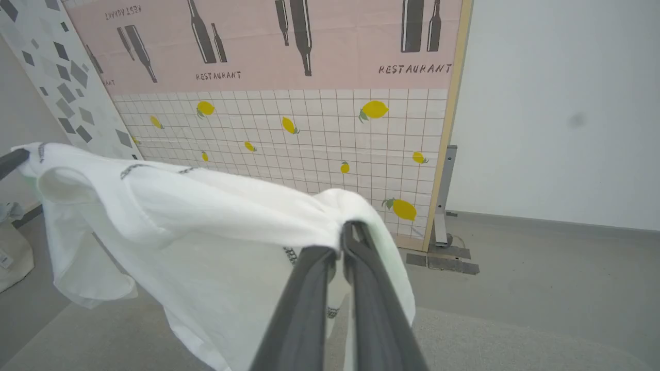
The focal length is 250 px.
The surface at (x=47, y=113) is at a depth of 1178 mm.
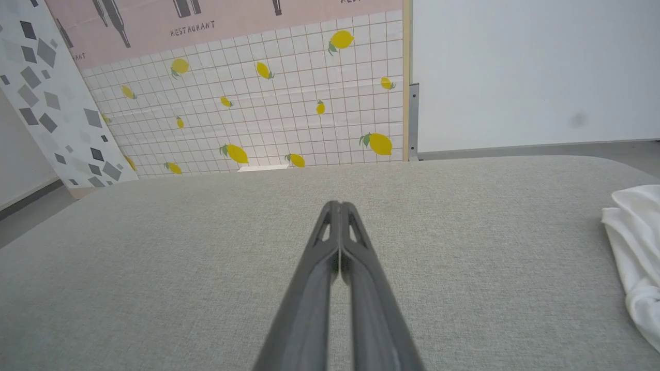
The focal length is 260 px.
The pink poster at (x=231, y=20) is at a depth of 806 mm.
